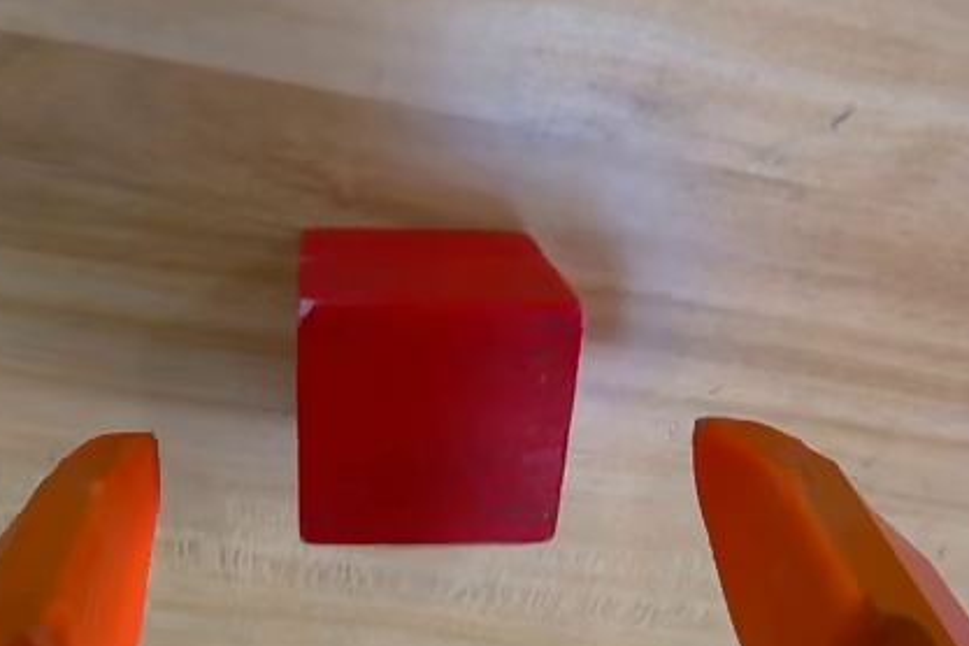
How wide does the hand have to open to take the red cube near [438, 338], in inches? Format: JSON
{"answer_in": 1.5}
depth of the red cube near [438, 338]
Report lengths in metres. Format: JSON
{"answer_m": 0.125}
